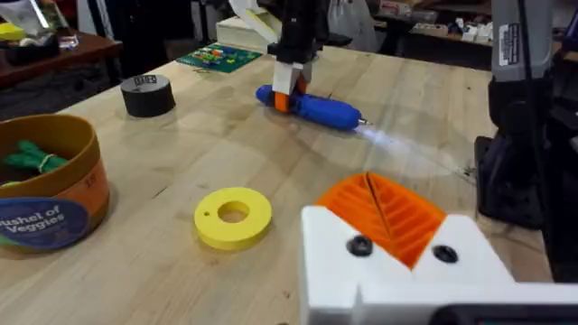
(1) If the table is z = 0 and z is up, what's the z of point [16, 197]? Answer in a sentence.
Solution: It's 0.085m up.
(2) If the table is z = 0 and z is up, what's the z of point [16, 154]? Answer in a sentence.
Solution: Its height is 0.064m.
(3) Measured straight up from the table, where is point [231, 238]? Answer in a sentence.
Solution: It's 0.016m up.
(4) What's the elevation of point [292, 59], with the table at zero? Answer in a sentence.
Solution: It's 0.111m up.
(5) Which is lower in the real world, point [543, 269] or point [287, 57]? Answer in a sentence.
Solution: It's point [543, 269].
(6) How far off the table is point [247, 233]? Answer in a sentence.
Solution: It's 0.016m up.
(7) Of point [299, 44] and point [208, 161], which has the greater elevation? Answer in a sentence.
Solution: It's point [299, 44].
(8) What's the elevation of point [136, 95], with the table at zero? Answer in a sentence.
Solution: Its height is 0.039m.
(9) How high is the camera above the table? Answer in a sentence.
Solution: The camera is at 0.285m.
